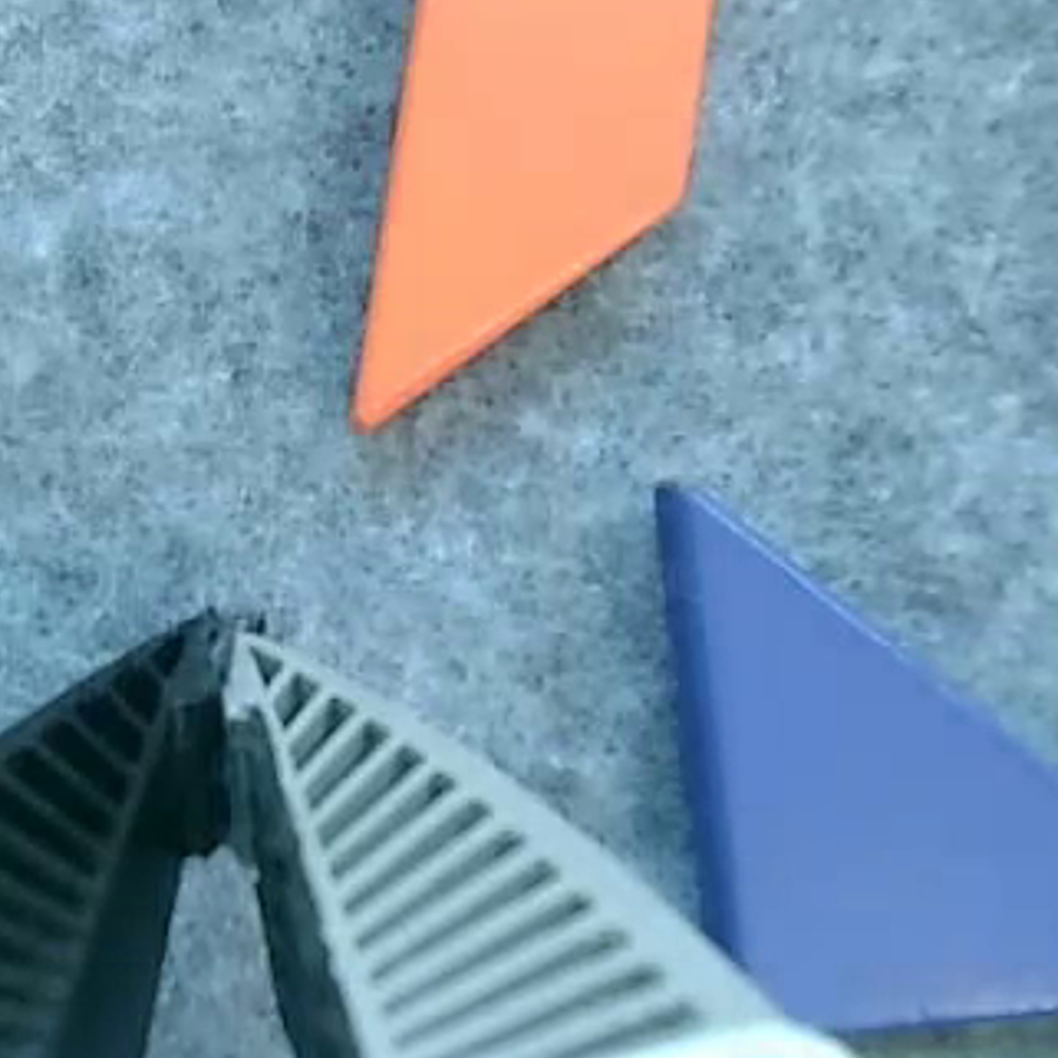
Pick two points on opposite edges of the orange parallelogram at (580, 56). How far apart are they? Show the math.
True size ≈ 2.5 cm
Edge pixels: (412, 30), (702, 75)
Apparent size = √((702 - 412)² + (75 - 30)²) = 293 px
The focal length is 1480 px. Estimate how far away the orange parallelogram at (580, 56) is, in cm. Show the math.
Distance = focal length · true size / apparent size = 1480 · 2.5 / 293 = 12.6 cm
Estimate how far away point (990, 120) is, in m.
0.134
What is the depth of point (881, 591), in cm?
13.0
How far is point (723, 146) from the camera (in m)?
0.134
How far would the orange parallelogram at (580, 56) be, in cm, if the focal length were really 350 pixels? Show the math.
Distance = focal length · true size / apparent size = 350 · 2.5 / 293 = 3.0 cm
